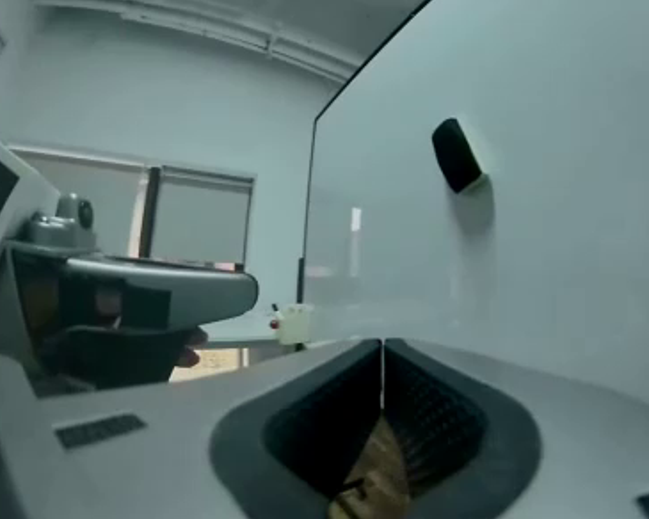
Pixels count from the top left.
Distance from camera: which is greater, the eraser at (457, 157) or point (237, 166)? Format: JSON
Answer:
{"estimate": "point (237, 166)"}
What distance separates point (159, 130) from the camera in m? Format: JSON
Answer:
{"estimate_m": 1.66}
Say the depth of point (272, 59). Use m. Format: JSON
Answer:
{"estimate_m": 1.87}
Is point (573, 87) less than 0.4 meters out from the lens? Format: JSON
Answer:
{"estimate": true}
Range to point (178, 102) in m? Format: JSON
Answer:
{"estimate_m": 1.67}
